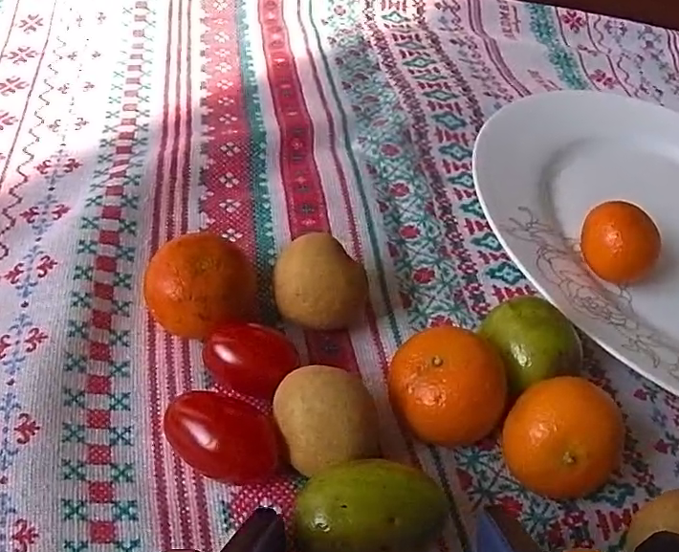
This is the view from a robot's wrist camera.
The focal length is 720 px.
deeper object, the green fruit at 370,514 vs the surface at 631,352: The surface at 631,352.
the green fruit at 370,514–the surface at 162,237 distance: 125mm.
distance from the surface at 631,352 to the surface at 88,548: 167mm.
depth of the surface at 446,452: 190mm.
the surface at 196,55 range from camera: 328mm.
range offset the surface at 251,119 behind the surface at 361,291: 83mm.
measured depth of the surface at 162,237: 235mm.
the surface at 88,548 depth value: 155mm.
